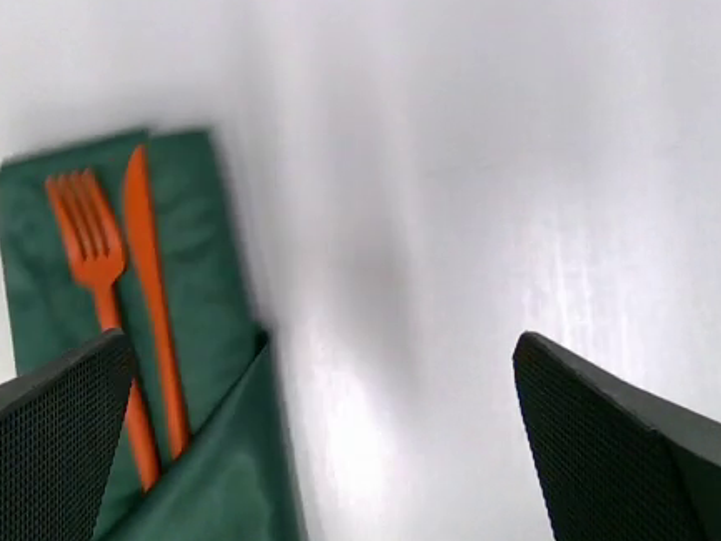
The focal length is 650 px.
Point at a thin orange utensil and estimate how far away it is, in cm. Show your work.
Position in the image: (140, 227)
Opposite edges: (130, 156), (176, 454)
Size in pixels = √((176 - 130)² + (454 - 156)²) = 302 px
True size ≈ 12.4 cm
Depth = focal length × true size / size in pixels = 650 × 12.4 / 302 = 26.7 cm
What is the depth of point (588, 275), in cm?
26.6
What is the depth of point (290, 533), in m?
0.274
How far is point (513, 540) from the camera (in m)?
0.278
